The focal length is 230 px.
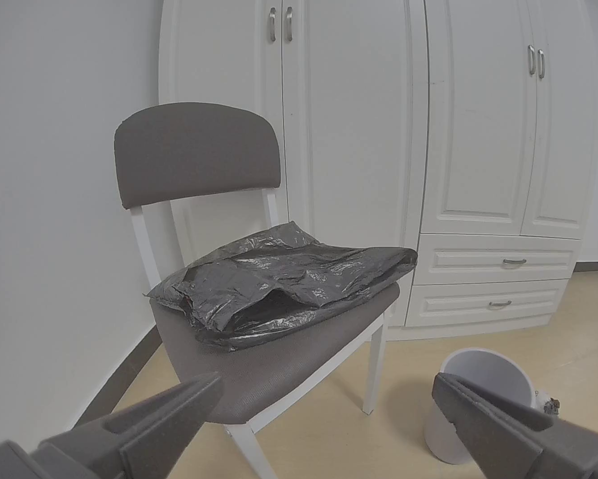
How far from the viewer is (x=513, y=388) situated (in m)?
0.327

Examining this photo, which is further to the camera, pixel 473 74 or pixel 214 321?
pixel 473 74

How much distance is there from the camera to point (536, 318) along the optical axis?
68.0 centimetres

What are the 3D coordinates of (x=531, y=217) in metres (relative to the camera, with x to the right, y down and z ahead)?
(0.797, -0.101, 0.567)

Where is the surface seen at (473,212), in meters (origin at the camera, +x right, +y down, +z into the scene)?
(0.542, -0.098, 0.606)

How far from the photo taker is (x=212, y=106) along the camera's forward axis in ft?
1.599

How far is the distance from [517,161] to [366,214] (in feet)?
1.767

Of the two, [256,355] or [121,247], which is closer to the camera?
[256,355]

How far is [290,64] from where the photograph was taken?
0.558 m

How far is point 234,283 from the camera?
0.816 ft

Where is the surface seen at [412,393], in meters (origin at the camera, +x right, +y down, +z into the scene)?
(0.347, 0.476, 0.569)

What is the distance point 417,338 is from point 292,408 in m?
0.547

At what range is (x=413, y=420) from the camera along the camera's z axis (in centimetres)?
48.2

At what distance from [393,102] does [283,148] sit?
1.077 feet

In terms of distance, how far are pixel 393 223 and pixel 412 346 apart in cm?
49.8

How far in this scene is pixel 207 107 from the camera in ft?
1.574

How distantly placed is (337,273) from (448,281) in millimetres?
575

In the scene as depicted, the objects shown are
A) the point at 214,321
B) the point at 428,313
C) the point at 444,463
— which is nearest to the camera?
the point at 214,321

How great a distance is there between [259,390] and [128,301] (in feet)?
2.652

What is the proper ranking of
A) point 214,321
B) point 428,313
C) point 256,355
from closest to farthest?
point 214,321
point 256,355
point 428,313

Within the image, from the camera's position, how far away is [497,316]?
2.296ft

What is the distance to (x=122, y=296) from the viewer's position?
0.723 m

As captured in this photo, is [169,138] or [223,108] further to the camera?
[223,108]
